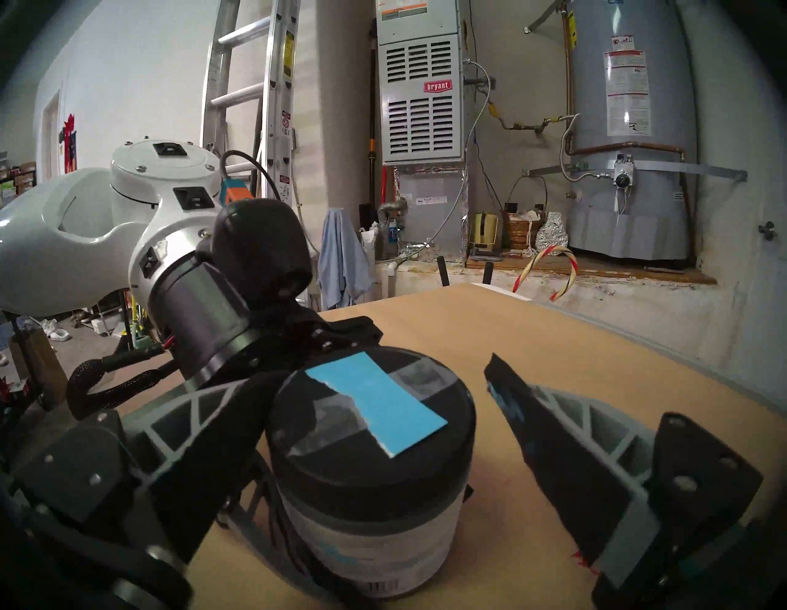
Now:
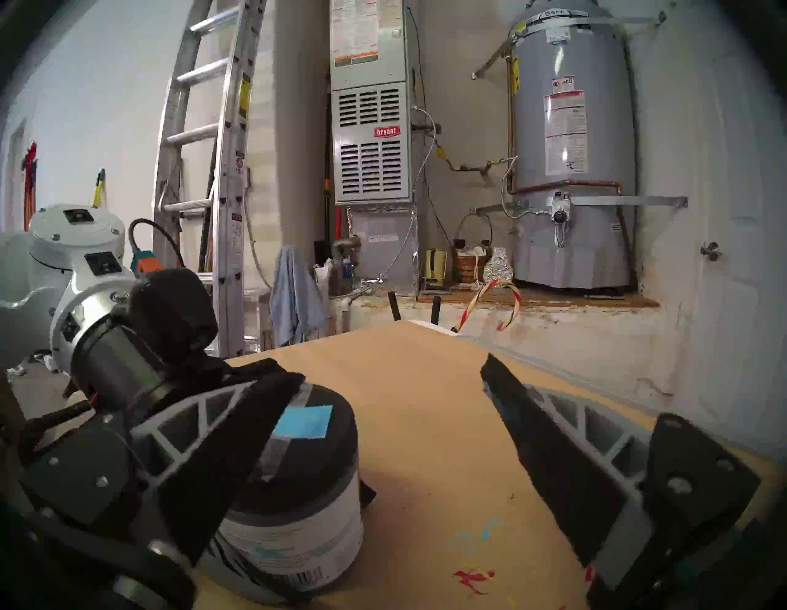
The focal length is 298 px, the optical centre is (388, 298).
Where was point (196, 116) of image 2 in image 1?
[240, 78]
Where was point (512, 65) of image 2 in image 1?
[567, 20]
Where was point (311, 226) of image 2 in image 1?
[356, 189]
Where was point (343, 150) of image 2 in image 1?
[391, 107]
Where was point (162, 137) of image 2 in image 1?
[206, 100]
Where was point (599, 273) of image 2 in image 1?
[660, 244]
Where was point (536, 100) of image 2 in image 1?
[595, 56]
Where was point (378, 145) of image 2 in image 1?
[428, 101]
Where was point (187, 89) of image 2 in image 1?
[229, 51]
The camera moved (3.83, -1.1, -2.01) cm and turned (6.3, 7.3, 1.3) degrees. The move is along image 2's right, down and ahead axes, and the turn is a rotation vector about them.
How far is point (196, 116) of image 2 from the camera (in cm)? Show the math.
Match in image 1: (240, 78)
Lens distortion: too large to triangulate
Depth ≈ 129.3 cm
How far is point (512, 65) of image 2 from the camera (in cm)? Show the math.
Match in image 1: (567, 20)
Lens distortion: too large to triangulate
Depth ≈ 142.5 cm
